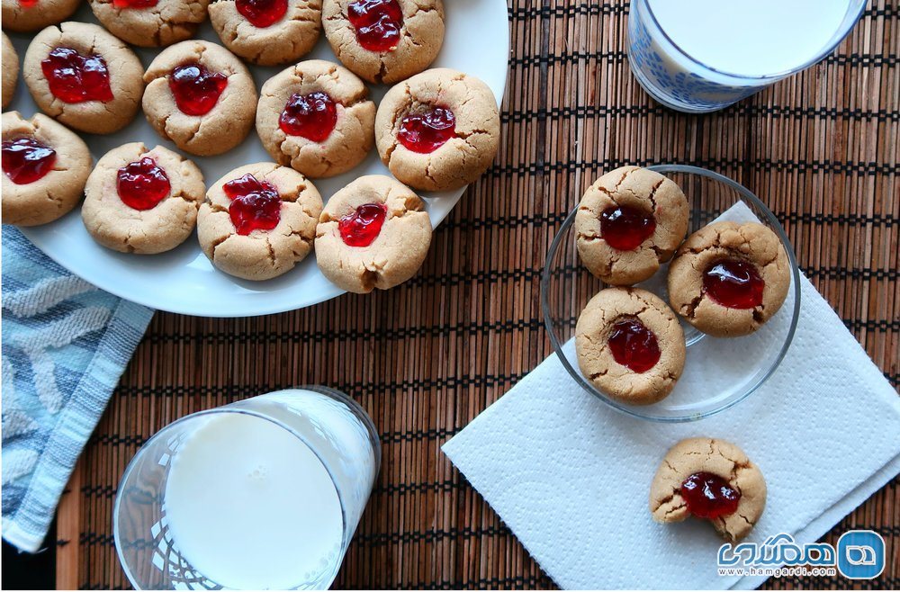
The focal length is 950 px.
[request] What's the camera's distance to the single cookie near (438, 130)?
[reply] It's about 35.1 cm away.
[request] Taking 22 cm as the threshold, is the point at (64, 146) beyond it from the camera? (yes/no)
[reply] Yes.
[request] distance camera the glass of milk near (247, 495)
[reply] Depth: 34.5 cm.
[request] Say whether the clear glass bowl near (706, 354) is located less than 60 cm from the camera that shot this. (yes/no)
[reply] Yes.
